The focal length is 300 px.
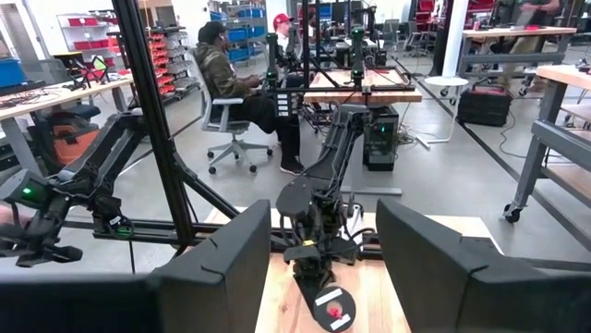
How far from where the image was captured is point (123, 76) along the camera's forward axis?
3407 millimetres

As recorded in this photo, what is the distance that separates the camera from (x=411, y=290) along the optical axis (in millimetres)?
81

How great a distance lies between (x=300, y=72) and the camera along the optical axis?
2.539m

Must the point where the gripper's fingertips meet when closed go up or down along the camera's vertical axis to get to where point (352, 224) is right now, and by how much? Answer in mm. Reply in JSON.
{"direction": "down", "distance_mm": 140}

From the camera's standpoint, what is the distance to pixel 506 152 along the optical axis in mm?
2994

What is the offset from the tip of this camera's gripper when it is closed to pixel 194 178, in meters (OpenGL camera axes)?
(-0.243, -0.014, -0.584)

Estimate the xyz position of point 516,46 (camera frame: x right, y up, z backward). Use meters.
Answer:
(3.348, 1.761, -4.452)

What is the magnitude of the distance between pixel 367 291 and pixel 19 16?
4905 mm

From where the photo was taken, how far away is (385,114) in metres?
2.549

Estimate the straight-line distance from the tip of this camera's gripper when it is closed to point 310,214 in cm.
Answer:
45.5

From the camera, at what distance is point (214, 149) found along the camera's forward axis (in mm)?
3340

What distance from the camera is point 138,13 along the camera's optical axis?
56.1 centimetres

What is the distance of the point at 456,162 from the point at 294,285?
2.713 meters

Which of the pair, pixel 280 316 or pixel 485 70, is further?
pixel 485 70

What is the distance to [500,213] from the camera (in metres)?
2.103

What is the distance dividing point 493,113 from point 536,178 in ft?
7.193

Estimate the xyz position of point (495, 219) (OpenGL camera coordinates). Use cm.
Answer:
(138.6, -38.4, -204.2)

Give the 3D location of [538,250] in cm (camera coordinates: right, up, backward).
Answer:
(145.4, -51.3, -175.8)

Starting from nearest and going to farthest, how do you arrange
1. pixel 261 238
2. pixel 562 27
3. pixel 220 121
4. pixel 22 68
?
pixel 261 238, pixel 220 121, pixel 22 68, pixel 562 27

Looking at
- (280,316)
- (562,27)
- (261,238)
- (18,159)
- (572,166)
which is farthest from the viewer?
(562,27)

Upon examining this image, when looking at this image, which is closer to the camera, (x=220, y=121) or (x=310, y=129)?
(x=220, y=121)

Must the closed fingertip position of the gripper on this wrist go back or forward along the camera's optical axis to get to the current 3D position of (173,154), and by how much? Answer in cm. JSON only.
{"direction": "forward", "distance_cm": 56.5}

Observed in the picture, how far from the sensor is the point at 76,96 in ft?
8.696

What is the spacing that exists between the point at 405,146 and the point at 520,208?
1434mm

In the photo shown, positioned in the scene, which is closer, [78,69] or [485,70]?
[78,69]

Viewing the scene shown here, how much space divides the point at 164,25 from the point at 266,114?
4.045m

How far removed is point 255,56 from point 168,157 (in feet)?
16.870
